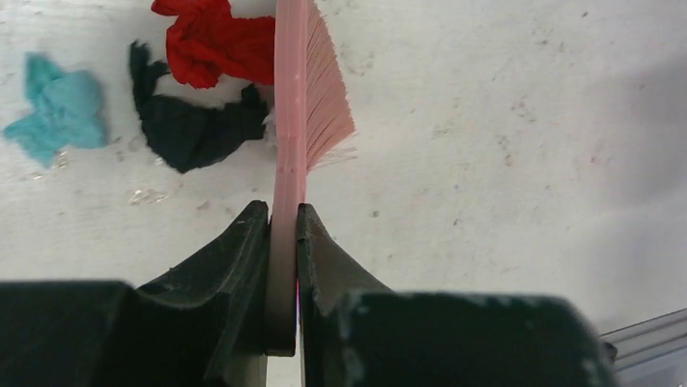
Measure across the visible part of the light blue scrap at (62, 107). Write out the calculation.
True span ≈ 5.3 cm
Endpoints: (45, 167), (74, 71)
Span in pixels = √((74 − 45)² + (167 − 71)²) = 100 px
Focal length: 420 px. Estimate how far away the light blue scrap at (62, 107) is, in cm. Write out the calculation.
Distance = focal length × true span ÷ span in pixels = 420 × 5.3 ÷ 100 = 22.3 cm
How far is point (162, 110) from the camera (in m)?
0.226
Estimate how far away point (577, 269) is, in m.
0.414
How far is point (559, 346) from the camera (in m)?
0.031
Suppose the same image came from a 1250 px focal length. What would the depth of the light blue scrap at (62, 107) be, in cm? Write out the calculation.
Distance = focal length × true span ÷ span in pixels = 1250 × 5.3 ÷ 100 = 66.2 cm
